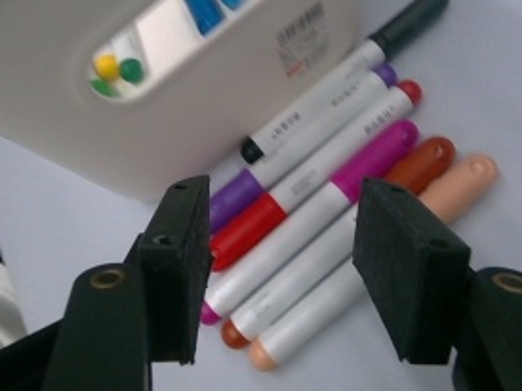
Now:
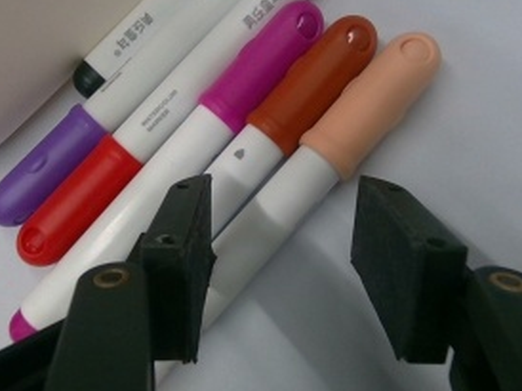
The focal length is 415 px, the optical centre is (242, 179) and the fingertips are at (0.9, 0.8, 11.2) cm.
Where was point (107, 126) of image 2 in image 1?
[264, 186]
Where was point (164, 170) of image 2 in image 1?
[301, 222]
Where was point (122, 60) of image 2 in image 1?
[277, 142]
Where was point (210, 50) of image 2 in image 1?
[339, 145]
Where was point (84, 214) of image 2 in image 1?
[245, 243]
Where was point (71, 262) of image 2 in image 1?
[233, 273]
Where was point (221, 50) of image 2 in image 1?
[347, 146]
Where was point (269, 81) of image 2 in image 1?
[378, 172]
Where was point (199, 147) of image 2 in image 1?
[327, 210]
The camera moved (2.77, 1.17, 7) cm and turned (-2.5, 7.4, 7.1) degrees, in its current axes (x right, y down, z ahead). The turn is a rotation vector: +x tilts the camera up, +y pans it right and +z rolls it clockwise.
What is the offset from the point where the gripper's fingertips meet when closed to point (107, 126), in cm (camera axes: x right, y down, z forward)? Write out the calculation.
Same point in image 1: (264, 186)
Lens distortion: small
Corrected for the turn = (264, 186) rotated by (2.5, -7.4, -7.1) degrees = (210, 168)
Disparity in x = 210 - 107 = 103 px
Pixels from centre = 210 - 242 = -32 px
Depth = (focal length * move right - pixels from centre * move ahead) / disparity = (415 * 2.77 - (-32) * 7) / 103 = (1149.55 - (-224)) / 103 = 1373.55 / 103 = 13.3 cm
Right of the camera = (x - centre x) * depth / focal length = (107 - 242) * 13.3 / 415 = -4.3 cm
Down from the camera = (y - centre y) * depth / focal length = (126 - 179) * 13.3 / 415 = -1.7 cm
From the fingertips = (right, down, depth) - fingertips = (-4.3, -1.7, 13.3) - (0.9, 0.8, 11.2) = (-5.2, -2.5, 2.1) cm
If I closed now, would that point be between the fingertips? no
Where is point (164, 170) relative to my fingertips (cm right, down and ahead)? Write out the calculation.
Same point in image 1: (301, 222)
Lens distortion: small
Corrected for the turn = (301, 222) rotated by (2.5, -7.4, -7.1) degrees = (251, 199)
Disparity in x = 251 - 164 = 87 px
Pixels from centre = 251 - 242 = 9 px
Depth = (focal length * move right - pixels from centre * move ahead) / disparity = (415 * 2.77 - 9 * 7) / 87 = (1149.55 - 63) / 87 = 1086.55 / 87 = 12.5 cm
Right of the camera = (x - centre x) * depth / focal length = (164 - 242) * 12.5 / 415 = -2.3 cm
Down from the camera = (y - centre y) * depth / focal length = (170 - 179) * 12.5 / 415 = -0.3 cm
From the fingertips = (right, down, depth) - fingertips = (-2.3, -0.3, 12.5) - (0.9, 0.8, 11.2) = (-3.2, -1.1, 1.3) cm
If I closed now, would that point be between the fingertips? no
